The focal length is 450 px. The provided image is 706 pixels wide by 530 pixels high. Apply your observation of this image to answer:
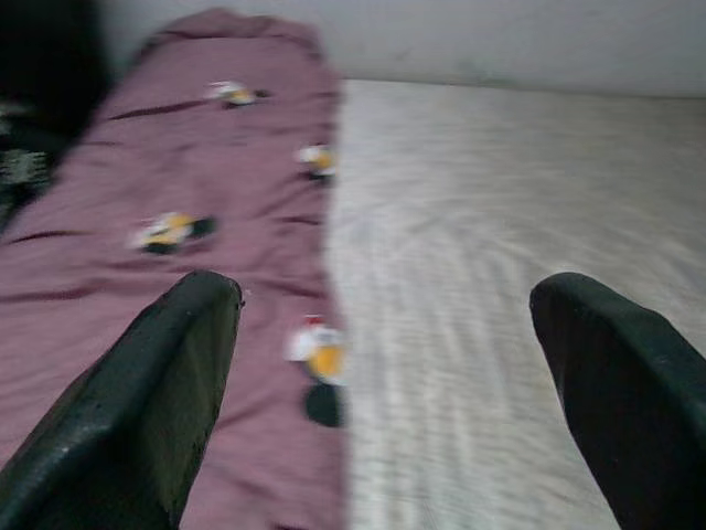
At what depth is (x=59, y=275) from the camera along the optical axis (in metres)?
0.569

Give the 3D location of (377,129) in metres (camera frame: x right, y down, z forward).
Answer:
(0.055, -0.299, 1.014)

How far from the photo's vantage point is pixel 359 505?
0.409m

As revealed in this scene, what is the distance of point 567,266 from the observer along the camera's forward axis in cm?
68.7

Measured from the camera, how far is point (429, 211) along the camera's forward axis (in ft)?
2.549

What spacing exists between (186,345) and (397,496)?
407mm

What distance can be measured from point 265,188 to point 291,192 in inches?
1.77

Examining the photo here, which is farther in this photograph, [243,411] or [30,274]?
[30,274]

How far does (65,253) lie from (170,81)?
53.3 centimetres

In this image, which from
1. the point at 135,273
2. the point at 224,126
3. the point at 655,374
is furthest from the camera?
the point at 224,126

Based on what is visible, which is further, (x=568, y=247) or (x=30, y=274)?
(x=568, y=247)

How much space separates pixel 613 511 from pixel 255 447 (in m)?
0.384

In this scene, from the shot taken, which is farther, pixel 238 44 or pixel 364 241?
pixel 238 44

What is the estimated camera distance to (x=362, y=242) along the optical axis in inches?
27.52

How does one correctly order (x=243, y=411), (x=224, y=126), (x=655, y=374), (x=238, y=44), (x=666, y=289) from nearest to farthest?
(x=655, y=374), (x=243, y=411), (x=666, y=289), (x=224, y=126), (x=238, y=44)

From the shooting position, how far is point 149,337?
0.068 meters

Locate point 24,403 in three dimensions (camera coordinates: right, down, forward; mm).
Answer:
(-319, 137, 436)

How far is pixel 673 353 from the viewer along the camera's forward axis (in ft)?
0.215

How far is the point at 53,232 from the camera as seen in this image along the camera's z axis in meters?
0.639

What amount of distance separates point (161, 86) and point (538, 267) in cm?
84.3

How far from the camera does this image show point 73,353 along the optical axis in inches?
19.07

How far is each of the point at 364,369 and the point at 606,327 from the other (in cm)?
46.0

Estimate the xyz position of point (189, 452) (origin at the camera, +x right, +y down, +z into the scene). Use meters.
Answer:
(-0.027, 0.032, 0.075)
